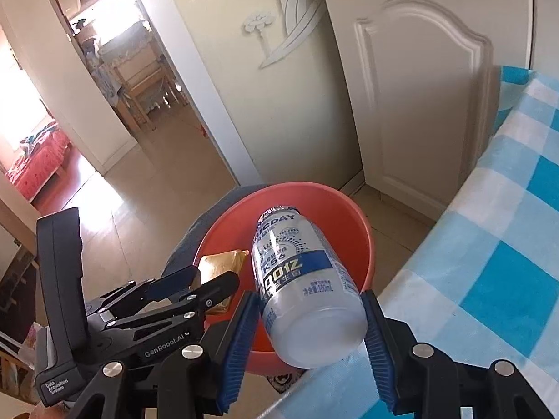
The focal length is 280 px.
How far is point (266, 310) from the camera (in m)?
0.105
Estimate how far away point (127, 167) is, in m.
1.791
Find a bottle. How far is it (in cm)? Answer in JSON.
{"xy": [314, 315], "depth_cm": 9.3}
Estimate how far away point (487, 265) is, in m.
0.147
